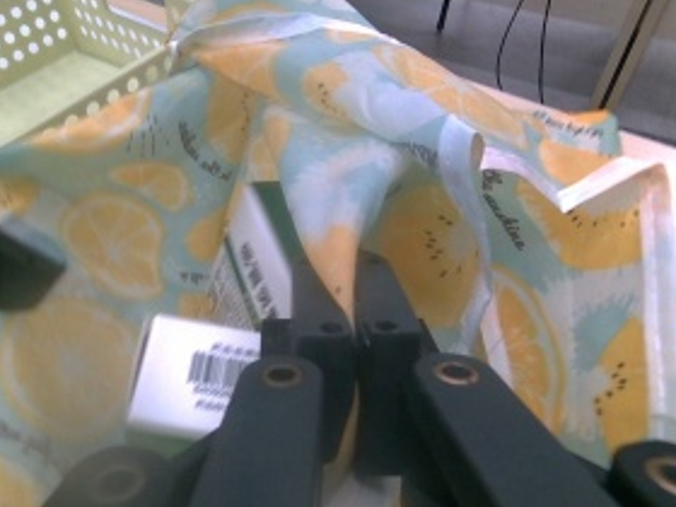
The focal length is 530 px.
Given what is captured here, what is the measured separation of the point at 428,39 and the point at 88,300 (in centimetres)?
179.1

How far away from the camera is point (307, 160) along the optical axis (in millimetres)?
152

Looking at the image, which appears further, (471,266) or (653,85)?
(653,85)

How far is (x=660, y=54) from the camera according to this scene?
1.66 m

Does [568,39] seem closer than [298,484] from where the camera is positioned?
No

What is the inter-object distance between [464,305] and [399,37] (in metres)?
1.80

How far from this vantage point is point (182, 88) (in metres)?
0.18

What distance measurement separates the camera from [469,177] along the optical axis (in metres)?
0.13

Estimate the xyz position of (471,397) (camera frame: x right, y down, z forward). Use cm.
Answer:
(1.7, 1.8, 6.7)

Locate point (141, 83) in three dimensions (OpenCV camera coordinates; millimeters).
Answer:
(-118, -103, 307)

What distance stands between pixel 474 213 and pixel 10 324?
144mm

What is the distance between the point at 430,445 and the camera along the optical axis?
6.6 cm

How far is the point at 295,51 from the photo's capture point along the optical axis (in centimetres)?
17.2

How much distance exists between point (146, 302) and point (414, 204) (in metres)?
0.10

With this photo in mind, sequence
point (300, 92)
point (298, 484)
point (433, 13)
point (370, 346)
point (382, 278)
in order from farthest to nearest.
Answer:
point (433, 13), point (300, 92), point (382, 278), point (370, 346), point (298, 484)

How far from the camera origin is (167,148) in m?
0.18

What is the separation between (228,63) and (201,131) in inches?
0.97

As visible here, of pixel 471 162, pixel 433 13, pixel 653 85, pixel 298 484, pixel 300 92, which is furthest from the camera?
pixel 433 13

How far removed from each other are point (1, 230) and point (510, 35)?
187.3 centimetres

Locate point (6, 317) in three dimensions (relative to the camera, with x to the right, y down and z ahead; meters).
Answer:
(-0.106, 0.020, 0.157)

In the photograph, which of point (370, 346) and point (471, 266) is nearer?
point (370, 346)

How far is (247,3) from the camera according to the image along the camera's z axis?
0.601ft

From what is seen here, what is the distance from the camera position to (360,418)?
0.276 ft
